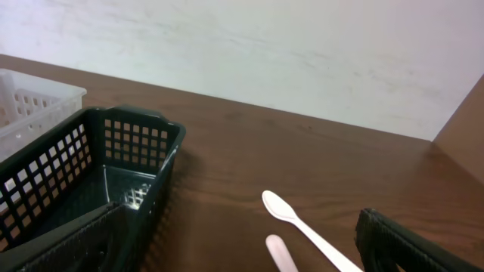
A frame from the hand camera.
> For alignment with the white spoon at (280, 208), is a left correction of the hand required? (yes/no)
No.
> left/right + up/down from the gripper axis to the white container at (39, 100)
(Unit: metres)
0.27 metres left / 0.02 metres down.
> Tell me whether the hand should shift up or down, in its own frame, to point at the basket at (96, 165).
Down.
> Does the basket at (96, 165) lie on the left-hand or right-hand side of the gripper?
Left.
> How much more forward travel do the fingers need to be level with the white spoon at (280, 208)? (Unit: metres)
Approximately 0.19 metres.
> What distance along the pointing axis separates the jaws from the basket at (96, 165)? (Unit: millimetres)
Approximately 202 millimetres.
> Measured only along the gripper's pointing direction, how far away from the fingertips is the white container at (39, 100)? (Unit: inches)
Approximately 9 inches.
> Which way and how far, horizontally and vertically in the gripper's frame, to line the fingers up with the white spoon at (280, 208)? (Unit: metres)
0.05 metres right / 0.16 metres down.
